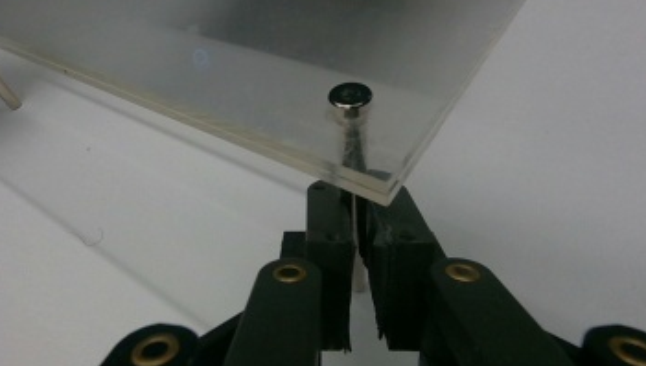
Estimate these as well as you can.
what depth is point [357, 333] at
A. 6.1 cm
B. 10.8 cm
B
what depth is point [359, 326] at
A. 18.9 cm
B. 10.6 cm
B
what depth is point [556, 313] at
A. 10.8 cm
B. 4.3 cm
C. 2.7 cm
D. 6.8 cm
A
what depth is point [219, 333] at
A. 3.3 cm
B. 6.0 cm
B
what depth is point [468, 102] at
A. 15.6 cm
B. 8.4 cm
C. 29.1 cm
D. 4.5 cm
A
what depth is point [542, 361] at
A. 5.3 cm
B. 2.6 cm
A
